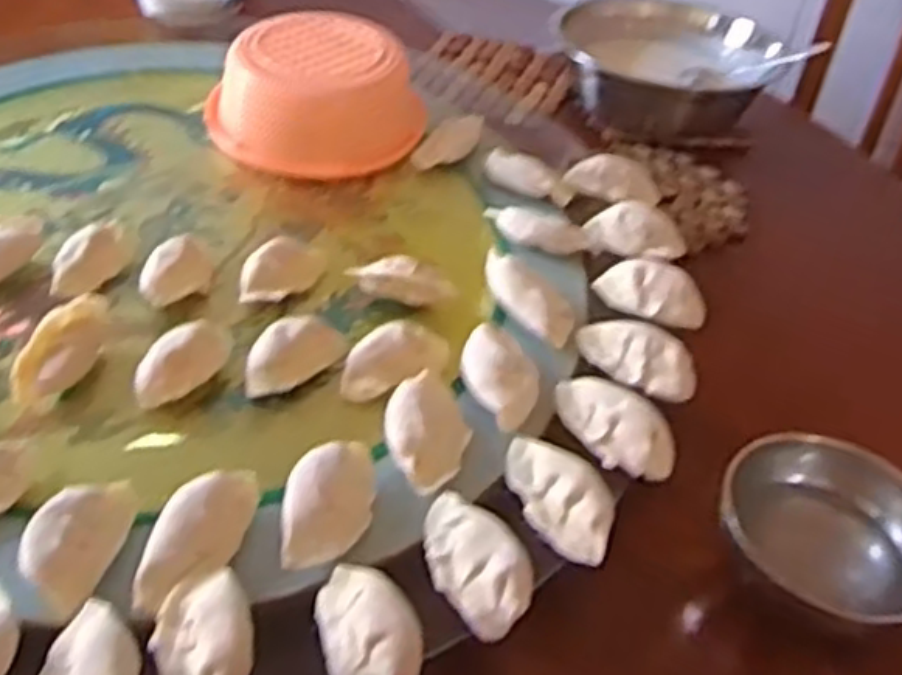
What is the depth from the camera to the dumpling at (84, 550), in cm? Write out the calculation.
Edge pixels: (128, 482), (47, 605)
Real size across the line of sight: about 6.9 cm
Apparent size = sqrt((128 - 47)^2 + (605 - 482)^2) = 147 px
Focal length: about 970 px
Depth = focal length * real size / apparent size = 970 * 6.9 / 147 = 45.5 cm
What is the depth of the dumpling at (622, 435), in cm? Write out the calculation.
Edge pixels: (571, 378), (668, 479)
Real size across the line of sight: about 7.7 cm
Apparent size = sqrt((668 - 571)^2 + (479 - 378)^2) = 140 px
Depth = focal length * real size / apparent size = 970 * 7.7 / 140 = 53.4 cm
